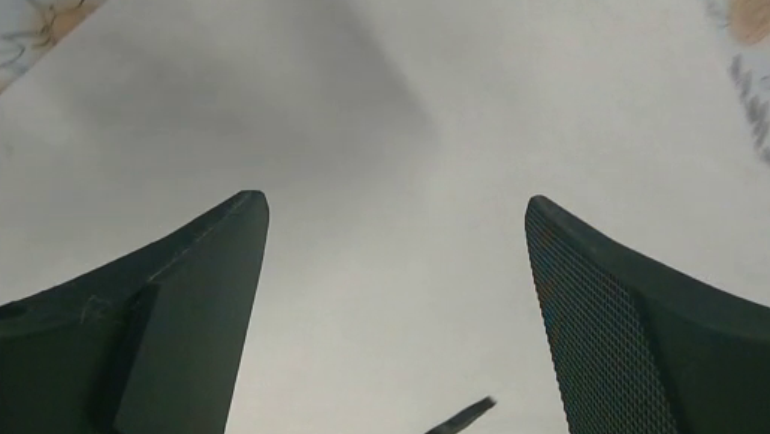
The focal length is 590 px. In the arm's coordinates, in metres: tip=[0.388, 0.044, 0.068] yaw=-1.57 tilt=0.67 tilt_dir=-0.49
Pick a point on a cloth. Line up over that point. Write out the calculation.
Cloth: pixel (440, 24)
Going straight down, the gripper lands at: (342, 150)
Error right in the picture ≈ 0.033 m
Error up in the picture ≈ 0.039 m
Picture right, in the arm's axes = (cos(yaw), sin(yaw)) = (cos(-1.57), sin(-1.57)) = (0.001, -1.000)
Picture up, in the arm's axes = (-sin(yaw), cos(yaw)) = (1.000, 0.001)
Move = error right · picture right + error up · picture up = 0.033 · (0.001, -1.000) + 0.039 · (1.000, 0.001) = (0.039, -0.033) m
Goal = tip + move = (0.388, 0.044) + (0.039, -0.033) = (0.427, 0.011) m
Distance to move = √(0.039² + (-0.033)²) = 0.051 m
Lined up to begin with (within 0.02 m)? 0.051 ≥ 0.02, so no
